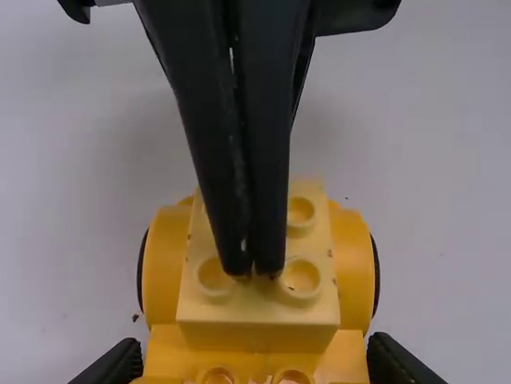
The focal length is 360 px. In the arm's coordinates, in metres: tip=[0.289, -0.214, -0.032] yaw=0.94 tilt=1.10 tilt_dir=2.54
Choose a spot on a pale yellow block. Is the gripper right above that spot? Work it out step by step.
Pale yellow block: at (259, 312)
Going straight down, the gripper lands at: (254, 356)
Offset right in the image ~ 0.003 m
Offset up in the image ~ -0.001 m
Image right, in the arm's axes = (cos(yaw), sin(yaw)) = (cos(0.94), sin(0.94)) = (0.590, 0.808)
Image up, in the arm's axes = (-sin(yaw), cos(yaw)) = (-0.808, 0.590)
Move = offset right * image right + offset up * image up = 0.003 * (0.590, 0.808) + (-0.001) * (-0.808, 0.590) = (0.003, 0.002) m
Goal = tip + move = (0.289, -0.214) + (0.003, 0.002) = (0.292, -0.212) m
Length of the move = sqrt(0.003**2 + 0.002**2) = 0.004 m
Lined up (within 0.02 m)? 0.004 < 0.02, so yes
